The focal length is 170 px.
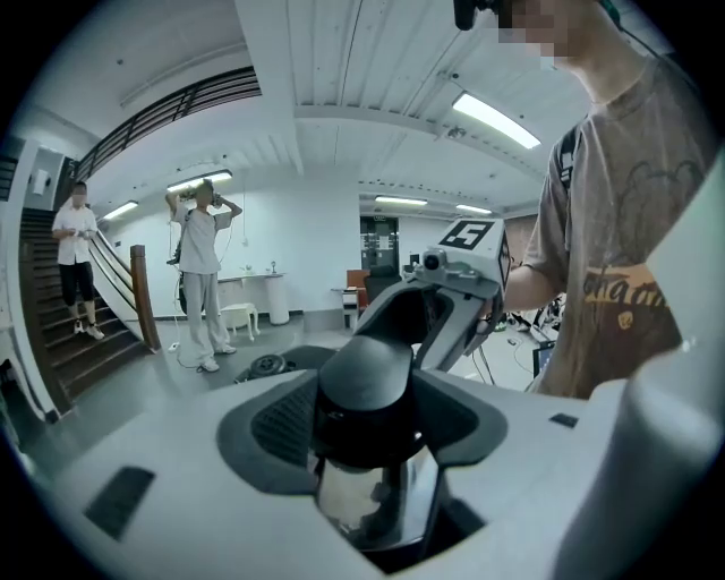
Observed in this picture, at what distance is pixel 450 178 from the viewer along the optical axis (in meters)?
2.973

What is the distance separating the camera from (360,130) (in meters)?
1.759

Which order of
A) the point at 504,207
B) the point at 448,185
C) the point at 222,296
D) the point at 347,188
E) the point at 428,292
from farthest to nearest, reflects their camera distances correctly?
the point at 504,207, the point at 448,185, the point at 347,188, the point at 222,296, the point at 428,292

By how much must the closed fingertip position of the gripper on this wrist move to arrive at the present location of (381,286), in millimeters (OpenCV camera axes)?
(235, -76, 2129)

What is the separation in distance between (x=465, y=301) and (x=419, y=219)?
5723 mm

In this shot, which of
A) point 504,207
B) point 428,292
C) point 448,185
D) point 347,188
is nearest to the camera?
point 428,292

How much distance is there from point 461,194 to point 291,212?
4.070 m

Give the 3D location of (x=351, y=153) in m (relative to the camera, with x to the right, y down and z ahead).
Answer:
(-0.173, -2.114, 2.276)

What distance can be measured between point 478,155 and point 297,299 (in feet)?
12.589

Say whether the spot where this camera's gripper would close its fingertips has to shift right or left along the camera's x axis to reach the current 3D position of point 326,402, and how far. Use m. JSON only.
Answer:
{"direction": "left", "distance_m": 0.027}

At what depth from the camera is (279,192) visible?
2.448 m

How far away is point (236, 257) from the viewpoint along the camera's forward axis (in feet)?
7.969

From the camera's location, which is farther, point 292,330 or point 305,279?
point 305,279

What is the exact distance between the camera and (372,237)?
17.347ft

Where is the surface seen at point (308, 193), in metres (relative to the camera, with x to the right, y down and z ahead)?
(-0.898, -1.576, 2.559)

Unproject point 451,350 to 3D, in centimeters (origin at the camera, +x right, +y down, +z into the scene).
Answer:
(6.5, 4.6, 11.3)

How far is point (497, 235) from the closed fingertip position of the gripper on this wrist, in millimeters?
172

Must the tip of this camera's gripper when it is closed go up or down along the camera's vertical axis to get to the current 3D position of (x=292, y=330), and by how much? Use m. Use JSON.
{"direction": "down", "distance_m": 0.519}

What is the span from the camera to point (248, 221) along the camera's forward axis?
7.888 feet

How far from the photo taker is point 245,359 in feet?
4.684

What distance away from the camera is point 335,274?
283.6 centimetres

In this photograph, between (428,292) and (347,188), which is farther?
(347,188)

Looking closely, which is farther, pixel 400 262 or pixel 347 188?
pixel 400 262

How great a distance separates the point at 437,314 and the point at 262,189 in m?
3.270

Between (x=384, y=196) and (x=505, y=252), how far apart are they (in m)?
3.598

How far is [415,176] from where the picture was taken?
302.0 cm

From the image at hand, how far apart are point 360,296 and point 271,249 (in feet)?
5.369
